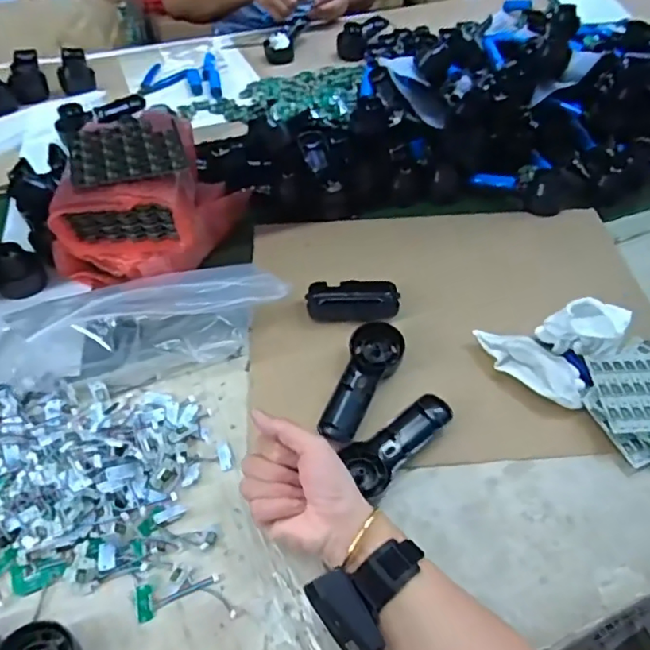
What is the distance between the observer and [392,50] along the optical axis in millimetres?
1156

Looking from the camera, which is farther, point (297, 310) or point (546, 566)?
point (297, 310)

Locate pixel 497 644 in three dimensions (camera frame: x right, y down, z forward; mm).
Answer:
(129, 239, 397)

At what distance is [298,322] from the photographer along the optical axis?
0.69 m

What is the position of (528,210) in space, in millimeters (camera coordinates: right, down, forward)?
(305, -168, 855)

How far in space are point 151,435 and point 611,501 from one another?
0.46 metres

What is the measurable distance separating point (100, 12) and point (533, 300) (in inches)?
58.00

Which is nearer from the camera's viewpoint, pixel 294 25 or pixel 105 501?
pixel 105 501

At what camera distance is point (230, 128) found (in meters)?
1.02

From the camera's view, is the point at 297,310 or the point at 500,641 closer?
the point at 500,641

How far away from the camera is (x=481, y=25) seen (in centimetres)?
113.1

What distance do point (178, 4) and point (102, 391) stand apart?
112.1cm

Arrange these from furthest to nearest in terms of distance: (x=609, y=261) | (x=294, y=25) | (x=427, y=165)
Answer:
(x=294, y=25) → (x=427, y=165) → (x=609, y=261)

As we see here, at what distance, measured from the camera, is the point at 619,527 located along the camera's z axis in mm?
518

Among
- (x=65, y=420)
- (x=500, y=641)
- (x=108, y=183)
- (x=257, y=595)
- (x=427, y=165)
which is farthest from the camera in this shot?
(x=427, y=165)

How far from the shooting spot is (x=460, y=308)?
2.863 feet

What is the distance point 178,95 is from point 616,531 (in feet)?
3.31

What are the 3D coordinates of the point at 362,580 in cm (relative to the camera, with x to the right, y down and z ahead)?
(3.0, 20.3, 43.2)

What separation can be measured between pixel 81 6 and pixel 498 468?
168.4 centimetres

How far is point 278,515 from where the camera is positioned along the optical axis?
47.5cm

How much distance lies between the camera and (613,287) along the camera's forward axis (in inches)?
31.21

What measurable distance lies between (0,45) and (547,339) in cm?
168.0

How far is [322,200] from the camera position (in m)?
0.85
